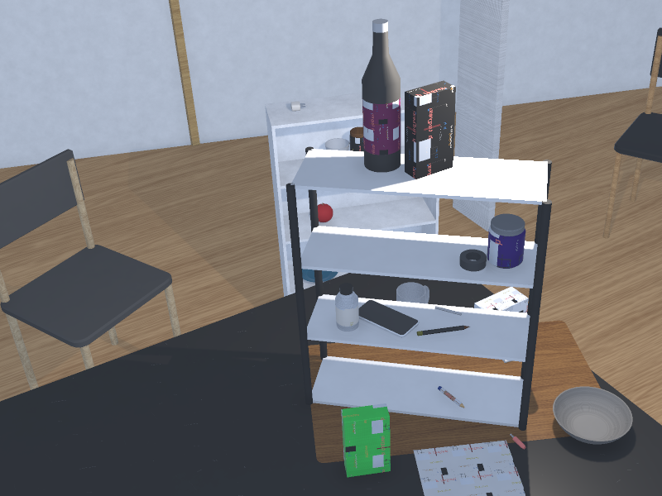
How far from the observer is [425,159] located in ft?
5.41

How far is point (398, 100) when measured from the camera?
162.7 centimetres

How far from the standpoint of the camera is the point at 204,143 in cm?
479.4

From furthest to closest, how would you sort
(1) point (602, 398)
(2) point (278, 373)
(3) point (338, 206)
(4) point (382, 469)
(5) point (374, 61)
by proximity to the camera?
(3) point (338, 206) > (2) point (278, 373) > (1) point (602, 398) > (4) point (382, 469) > (5) point (374, 61)

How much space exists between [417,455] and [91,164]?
10.916 feet

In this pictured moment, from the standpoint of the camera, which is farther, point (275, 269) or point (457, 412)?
point (275, 269)

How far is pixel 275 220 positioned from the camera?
4.04m

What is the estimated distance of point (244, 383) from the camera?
6.773 ft

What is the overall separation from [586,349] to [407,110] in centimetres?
185.8

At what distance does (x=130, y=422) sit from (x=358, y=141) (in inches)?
53.28

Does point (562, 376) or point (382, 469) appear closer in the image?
point (382, 469)

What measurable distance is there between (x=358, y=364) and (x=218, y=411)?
1.204 feet

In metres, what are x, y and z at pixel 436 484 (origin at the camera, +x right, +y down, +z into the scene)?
(0.225, 0.503, 1.771)

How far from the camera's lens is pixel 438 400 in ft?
6.46

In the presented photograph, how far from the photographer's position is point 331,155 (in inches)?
69.74

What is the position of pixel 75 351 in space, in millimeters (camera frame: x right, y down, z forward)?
(-1007, 410, 3278)

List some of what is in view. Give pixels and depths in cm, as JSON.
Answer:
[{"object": "bottle", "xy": [381, 105], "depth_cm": 161.4}]

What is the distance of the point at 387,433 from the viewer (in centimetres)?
174.2
